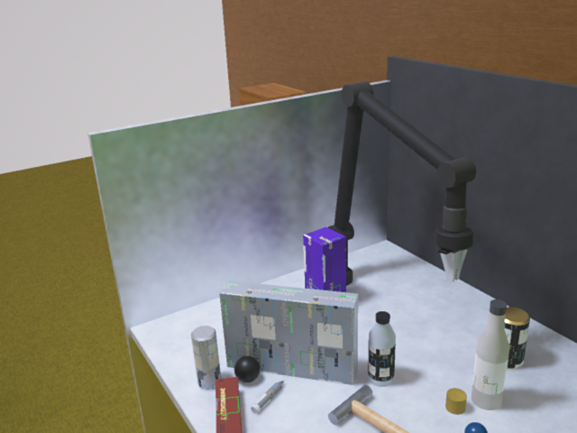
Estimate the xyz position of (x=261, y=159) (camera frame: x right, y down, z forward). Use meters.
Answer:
(-0.072, -0.150, 1.503)

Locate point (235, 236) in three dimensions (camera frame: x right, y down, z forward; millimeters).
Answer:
(-141, 54, 1542)

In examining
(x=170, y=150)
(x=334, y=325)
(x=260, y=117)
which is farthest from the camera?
(x=260, y=117)

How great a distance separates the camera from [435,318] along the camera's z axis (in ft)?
4.734

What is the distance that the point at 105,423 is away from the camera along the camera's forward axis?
7.018 ft

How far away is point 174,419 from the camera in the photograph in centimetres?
163.7

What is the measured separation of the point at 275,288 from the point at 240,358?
0.567 ft

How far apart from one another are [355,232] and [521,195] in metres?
0.546

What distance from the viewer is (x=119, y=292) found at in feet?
4.640

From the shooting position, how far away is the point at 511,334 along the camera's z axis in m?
1.219

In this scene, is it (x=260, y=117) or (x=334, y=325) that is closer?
(x=334, y=325)

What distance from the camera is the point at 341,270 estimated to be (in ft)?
4.769

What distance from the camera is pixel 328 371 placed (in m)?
1.232

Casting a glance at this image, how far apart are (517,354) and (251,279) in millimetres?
718

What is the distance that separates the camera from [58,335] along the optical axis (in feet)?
8.766

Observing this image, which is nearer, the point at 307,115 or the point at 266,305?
the point at 266,305

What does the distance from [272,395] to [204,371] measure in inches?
6.03

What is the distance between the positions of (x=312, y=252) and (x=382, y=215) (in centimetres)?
45.5

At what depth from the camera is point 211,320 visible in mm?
1478

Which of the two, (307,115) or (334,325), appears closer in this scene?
(334,325)

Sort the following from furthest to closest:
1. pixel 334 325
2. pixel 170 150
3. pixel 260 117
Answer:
pixel 260 117 → pixel 170 150 → pixel 334 325

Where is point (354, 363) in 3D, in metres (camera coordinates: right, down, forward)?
(0.141, 0.313, 1.222)

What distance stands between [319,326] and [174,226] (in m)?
0.471
